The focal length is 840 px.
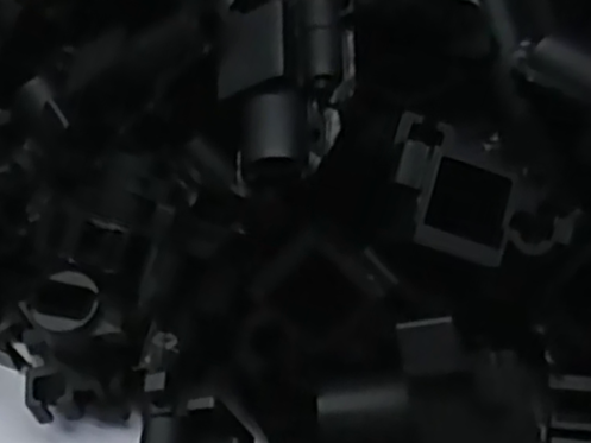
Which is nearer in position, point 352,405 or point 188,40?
point 352,405

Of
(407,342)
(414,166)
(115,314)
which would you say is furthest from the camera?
(115,314)

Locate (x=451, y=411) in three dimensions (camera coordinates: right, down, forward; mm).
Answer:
(50, 62, 276)

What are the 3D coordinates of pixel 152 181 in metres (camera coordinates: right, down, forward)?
(-0.063, -0.018, 0.369)

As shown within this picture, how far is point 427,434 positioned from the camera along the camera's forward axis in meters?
0.276

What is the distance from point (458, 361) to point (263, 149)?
11.7cm

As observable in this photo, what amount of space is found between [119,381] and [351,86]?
0.156m

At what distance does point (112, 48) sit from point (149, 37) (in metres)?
0.021

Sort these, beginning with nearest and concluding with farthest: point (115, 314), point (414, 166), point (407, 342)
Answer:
point (407, 342) < point (414, 166) < point (115, 314)

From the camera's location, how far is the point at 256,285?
307 mm

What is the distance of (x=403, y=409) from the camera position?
0.916 feet

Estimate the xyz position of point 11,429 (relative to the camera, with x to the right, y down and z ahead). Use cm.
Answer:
(-12.9, 9.5, 37.0)

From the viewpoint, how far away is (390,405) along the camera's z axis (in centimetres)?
28.1

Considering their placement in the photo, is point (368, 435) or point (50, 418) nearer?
point (368, 435)

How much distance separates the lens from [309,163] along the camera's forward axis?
334 mm

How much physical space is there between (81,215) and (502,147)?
0.175 m

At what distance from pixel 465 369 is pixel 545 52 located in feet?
0.397

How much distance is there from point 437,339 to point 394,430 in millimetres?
34

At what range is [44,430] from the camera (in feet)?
1.203

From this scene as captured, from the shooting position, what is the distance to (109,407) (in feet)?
1.218

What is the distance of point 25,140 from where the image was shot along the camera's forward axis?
1.321 ft

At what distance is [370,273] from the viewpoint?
0.991 feet

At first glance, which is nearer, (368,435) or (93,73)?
(368,435)
